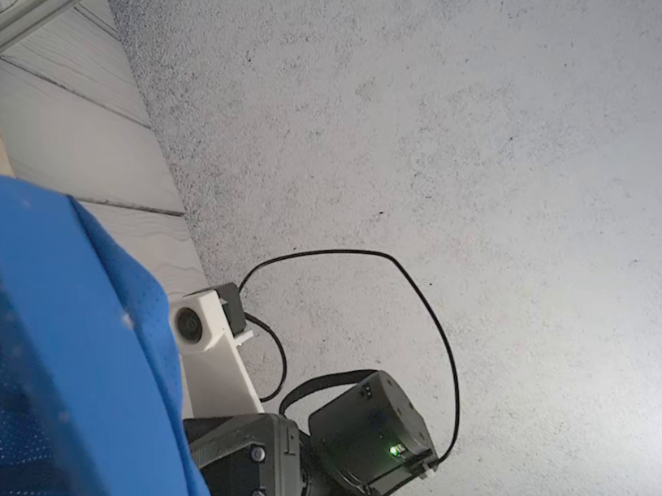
What's the depth to the spot at pixel (147, 157)?
A) 779mm
B) 1657mm
C) 367mm
D) 172mm
=> A
Would the spot at pixel (504, 22) be more than 300mm from the camera in this shot?
A) Yes
B) No
=> A
I want to know how far the spot at pixel (75, 406) is from the camera.
A) 32mm
B) 273mm
C) 133mm
D) 65mm
=> D
How far is it from the spot at pixel (661, 37) over to the spot at pixel (525, 402)?
A) 298mm
B) 423mm
C) 848mm
D) 599mm
=> B
What is the depth value of the spot at pixel (661, 37)?
A) 412mm
B) 788mm
=> B
